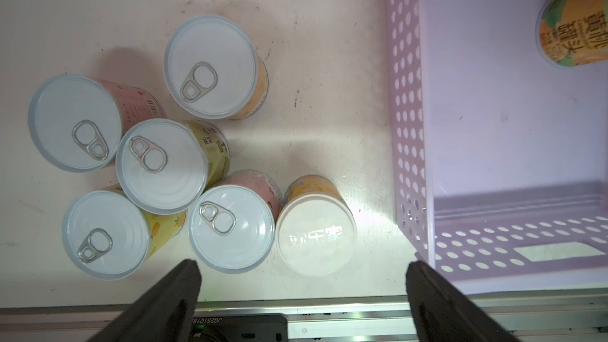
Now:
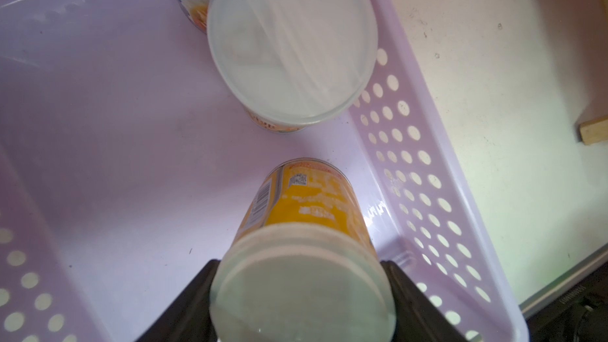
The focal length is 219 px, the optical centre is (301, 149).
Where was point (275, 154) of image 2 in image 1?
[543, 77]
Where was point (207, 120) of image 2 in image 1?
[511, 33]
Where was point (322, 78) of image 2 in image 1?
out of view
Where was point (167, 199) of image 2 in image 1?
[463, 76]
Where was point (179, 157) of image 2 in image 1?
[483, 52]
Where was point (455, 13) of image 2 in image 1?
out of view
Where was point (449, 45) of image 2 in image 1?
out of view
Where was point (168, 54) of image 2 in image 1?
out of view
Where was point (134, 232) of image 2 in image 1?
[435, 89]
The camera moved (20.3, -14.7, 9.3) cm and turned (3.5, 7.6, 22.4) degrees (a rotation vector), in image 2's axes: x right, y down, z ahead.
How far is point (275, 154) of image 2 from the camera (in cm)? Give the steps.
Match in image 1: (543, 77)
Lens distortion: small
Corrected for the turn = (543, 77) rotated by (-3.5, -7.6, -22.4) degrees = (447, 29)
Parallax in x = 447 − 275 = 172 px
Pixels from centre = 447 − 301 = 146 px
Depth = (focal length × move right − pixels from centre × move ahead) / parallax = (219 × 20.3 − 146 × 9.3) / 172 = (4445.7 − 1357.8) / 172 = 3087.9 / 172 = 18.0 cm
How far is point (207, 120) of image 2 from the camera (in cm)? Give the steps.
Match in image 1: (511, 33)
Lens distortion: small, but non-square pixels can throw off triangulation
Depth ≈ 16.8 cm
